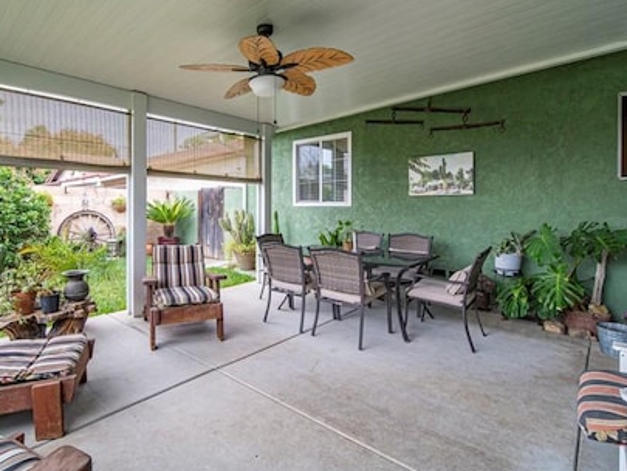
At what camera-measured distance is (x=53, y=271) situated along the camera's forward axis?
360 cm

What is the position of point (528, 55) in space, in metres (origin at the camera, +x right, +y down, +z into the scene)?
(2.15, -1.89, 3.80)

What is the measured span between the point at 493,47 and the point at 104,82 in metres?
4.17

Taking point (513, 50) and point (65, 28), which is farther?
point (513, 50)

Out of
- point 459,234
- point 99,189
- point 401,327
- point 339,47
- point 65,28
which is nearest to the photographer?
point 65,28

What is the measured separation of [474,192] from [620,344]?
2.92 meters

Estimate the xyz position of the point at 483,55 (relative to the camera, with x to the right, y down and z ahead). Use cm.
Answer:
(169, -188, 371)

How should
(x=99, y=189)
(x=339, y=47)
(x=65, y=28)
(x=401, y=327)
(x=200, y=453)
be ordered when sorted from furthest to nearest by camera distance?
(x=99, y=189) > (x=401, y=327) > (x=339, y=47) > (x=65, y=28) > (x=200, y=453)

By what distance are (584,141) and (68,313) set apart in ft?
18.1

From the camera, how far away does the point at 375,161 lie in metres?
5.53

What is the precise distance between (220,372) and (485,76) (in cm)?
441

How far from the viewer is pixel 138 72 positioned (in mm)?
3370

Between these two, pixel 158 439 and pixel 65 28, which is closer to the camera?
pixel 158 439

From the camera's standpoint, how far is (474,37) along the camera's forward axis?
3280mm

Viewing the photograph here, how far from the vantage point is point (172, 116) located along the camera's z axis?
4409 millimetres

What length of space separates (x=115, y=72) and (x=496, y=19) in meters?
3.65

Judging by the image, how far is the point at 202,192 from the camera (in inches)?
336

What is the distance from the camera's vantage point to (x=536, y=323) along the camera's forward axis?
4.37 metres

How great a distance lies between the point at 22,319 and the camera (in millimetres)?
2750

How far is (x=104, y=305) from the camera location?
14.1 ft

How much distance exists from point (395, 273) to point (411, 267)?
0.21 meters

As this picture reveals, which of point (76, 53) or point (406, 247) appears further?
point (406, 247)

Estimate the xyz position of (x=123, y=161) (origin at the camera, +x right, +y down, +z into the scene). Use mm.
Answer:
(-2381, -921, 3897)
